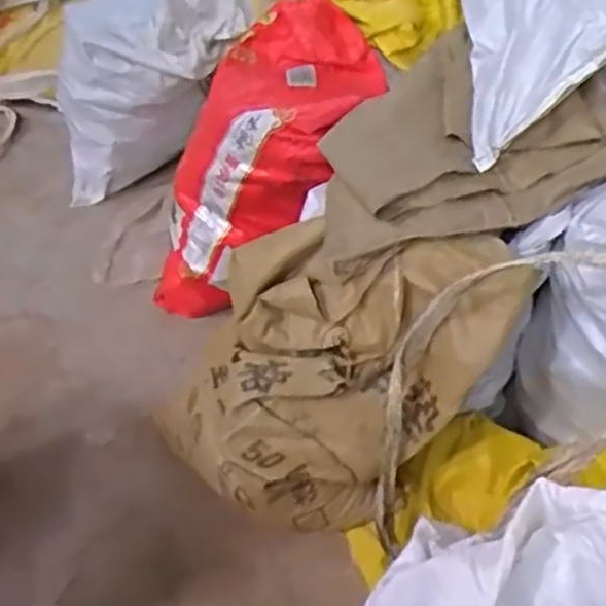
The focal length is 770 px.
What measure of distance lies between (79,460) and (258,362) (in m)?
0.319

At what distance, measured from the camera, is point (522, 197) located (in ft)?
2.926

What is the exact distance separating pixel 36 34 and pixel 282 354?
113.0cm

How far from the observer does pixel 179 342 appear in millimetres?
1200

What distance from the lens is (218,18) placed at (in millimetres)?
1222

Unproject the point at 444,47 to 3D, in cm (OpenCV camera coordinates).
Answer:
(19.2, -34.6, 100.4)

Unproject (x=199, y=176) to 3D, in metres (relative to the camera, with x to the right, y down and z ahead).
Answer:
(-0.150, -0.183, 1.095)

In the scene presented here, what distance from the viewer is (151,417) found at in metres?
1.090

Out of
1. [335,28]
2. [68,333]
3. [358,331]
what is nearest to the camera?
[358,331]

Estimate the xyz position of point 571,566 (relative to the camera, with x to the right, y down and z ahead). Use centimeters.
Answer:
(23.2, 22.6, 68.5)

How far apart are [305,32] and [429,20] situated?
182 millimetres

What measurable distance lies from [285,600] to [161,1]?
92.8cm

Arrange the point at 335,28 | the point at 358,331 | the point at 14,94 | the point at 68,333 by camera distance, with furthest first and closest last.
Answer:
the point at 14,94, the point at 68,333, the point at 335,28, the point at 358,331

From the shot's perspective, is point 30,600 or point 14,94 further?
point 14,94

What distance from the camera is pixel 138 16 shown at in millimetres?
1260

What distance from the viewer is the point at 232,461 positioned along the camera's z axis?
963 mm

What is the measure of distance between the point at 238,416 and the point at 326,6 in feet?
1.858

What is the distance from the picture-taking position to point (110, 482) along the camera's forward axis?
3.505 ft

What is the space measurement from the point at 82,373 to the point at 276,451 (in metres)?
0.380

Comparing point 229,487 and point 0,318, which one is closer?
point 229,487

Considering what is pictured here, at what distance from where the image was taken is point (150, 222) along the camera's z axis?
1391mm

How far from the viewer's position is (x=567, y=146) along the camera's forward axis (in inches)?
35.64
